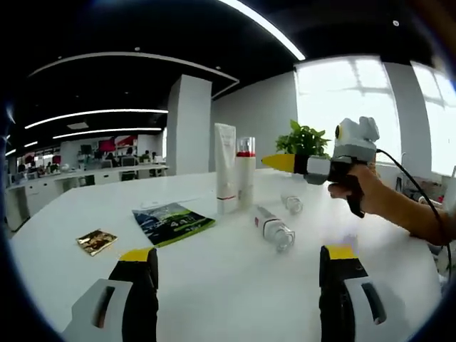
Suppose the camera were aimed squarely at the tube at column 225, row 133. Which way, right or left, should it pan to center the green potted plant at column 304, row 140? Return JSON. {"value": "right"}
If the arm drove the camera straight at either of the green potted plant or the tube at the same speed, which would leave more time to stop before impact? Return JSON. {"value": "the green potted plant"}
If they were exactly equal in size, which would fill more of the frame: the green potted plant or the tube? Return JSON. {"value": "the tube"}
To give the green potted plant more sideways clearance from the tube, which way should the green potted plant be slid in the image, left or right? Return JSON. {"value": "right"}
